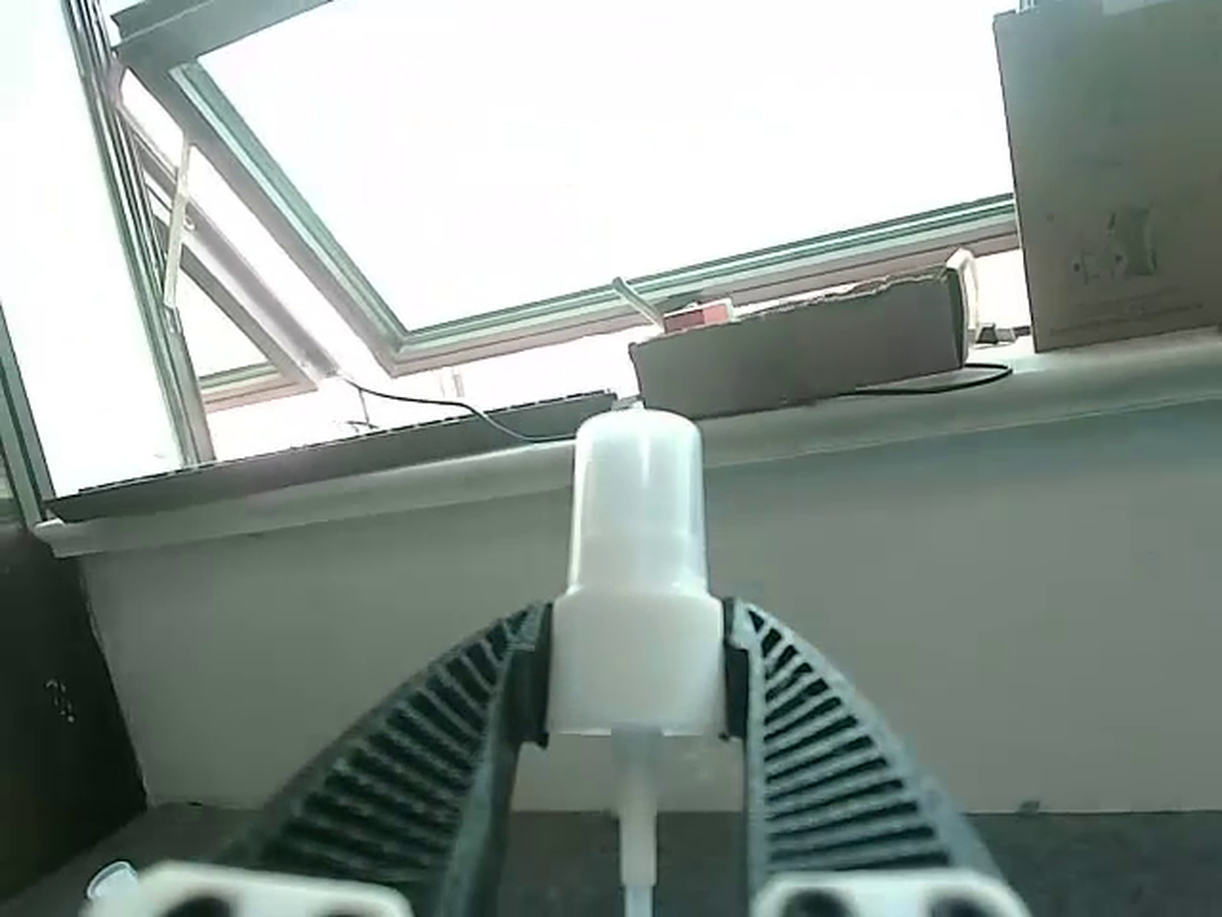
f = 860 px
the cardboard box @ (892, 329) length (inches): 7
width across the cardboard box @ (892, 329) (inches): 2
